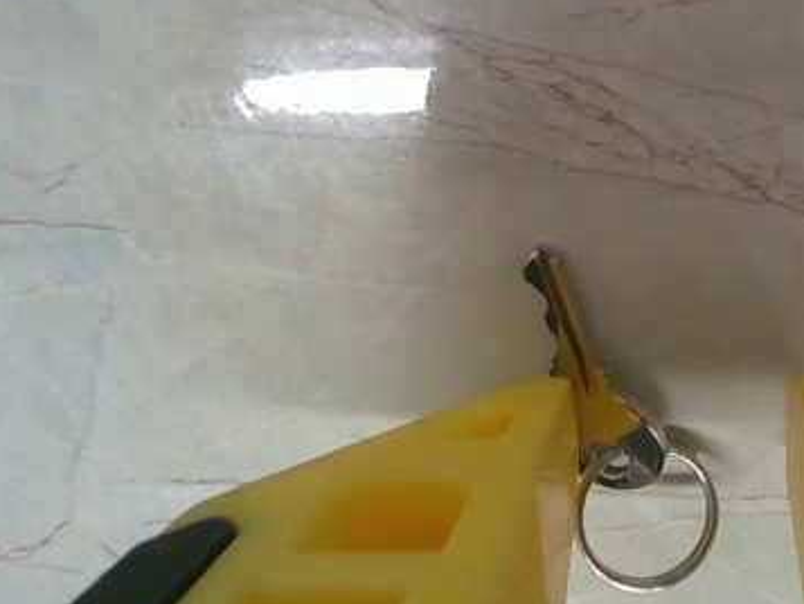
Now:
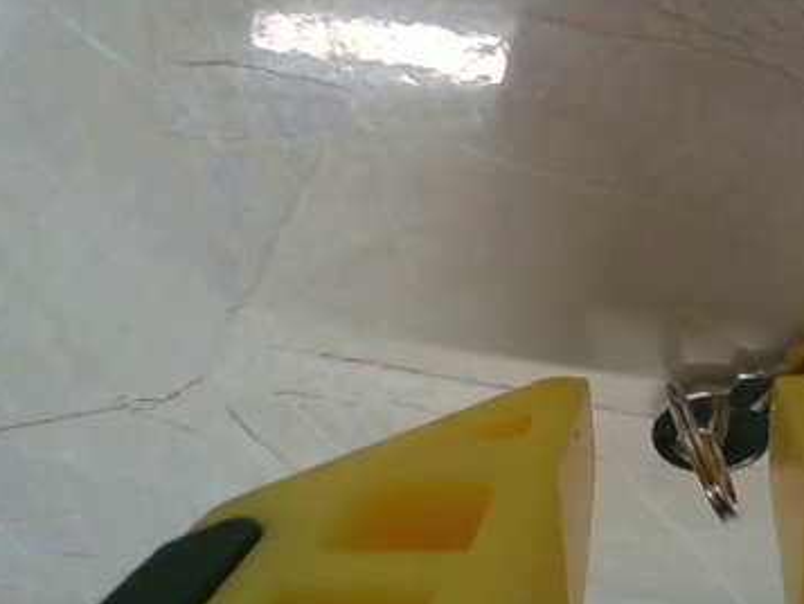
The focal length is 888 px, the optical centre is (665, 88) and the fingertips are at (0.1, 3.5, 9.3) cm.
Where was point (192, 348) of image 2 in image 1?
[50, 493]
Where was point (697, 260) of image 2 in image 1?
[500, 340]
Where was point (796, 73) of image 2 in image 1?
[538, 149]
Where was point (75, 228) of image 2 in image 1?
out of view
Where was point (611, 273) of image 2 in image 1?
[424, 364]
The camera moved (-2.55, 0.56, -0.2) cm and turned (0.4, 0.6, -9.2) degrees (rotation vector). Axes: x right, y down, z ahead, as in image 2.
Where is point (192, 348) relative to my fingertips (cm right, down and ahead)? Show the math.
Same point in image 1: (50, 493)
Lens distortion: small
Corrected for the turn = (50, 493) rotated by (-0.4, -0.6, 9.2) degrees = (-24, 398)
Disparity in x = -24 - 192 = -216 px
Pixels from centre = -24 - 665 = -689 px
Depth = (focal length * move right - pixels from centre * move ahead) / disparity = (888 * (-2.55) - (-689) * (-0.2)) / (-216) = (-2264.4 - 137.8) / (-216) = -2402.2 / (-216) = 11.1 cm
Right of the camera = (x - centre x) * depth / focal length = (192 - 665) * 11.1 / 888 = -5.9 cm
Down from the camera = (y - centre y) * depth / focal length = (348 - 88) * 11.1 / 888 = 3.2 cm
From the fingertips = (right, down, depth) - fingertips = (-5.9, 3.2, 11.1) - (0.1, 3.5, 9.3) = (-6.0, -0.3, 1.8) cm
Would the fingertips close on that exact spot? no
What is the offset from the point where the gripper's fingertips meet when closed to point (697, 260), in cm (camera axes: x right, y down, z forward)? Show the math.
Same point in image 1: (500, 340)
Lens distortion: small
Corrected for the turn = (500, 340) rotated by (-0.4, -0.6, 9.2) degrees = (451, 317)
Disparity in x = 451 - 697 = -246 px
Pixels from centre = 451 - 665 = -214 px
Depth = (focal length * move right - pixels from centre * move ahead) / disparity = (888 * (-2.55) - (-214) * (-0.2)) / (-246) = (-2264.4 - 42.8) / (-246) = -2307.2 / (-246) = 9.4 cm
Right of the camera = (x - centre x) * depth / focal length = (697 - 665) * 9.4 / 888 = 0.3 cm
Down from the camera = (y - centre y) * depth / focal length = (260 - 88) * 9.4 / 888 = 1.8 cm
From the fingertips = (right, down, depth) - fingertips = (0.3, 1.8, 9.4) - (0.1, 3.5, 9.3) = (0.2, -1.7, 0.1) cm
Would the fingertips close on that exact spot? maybe
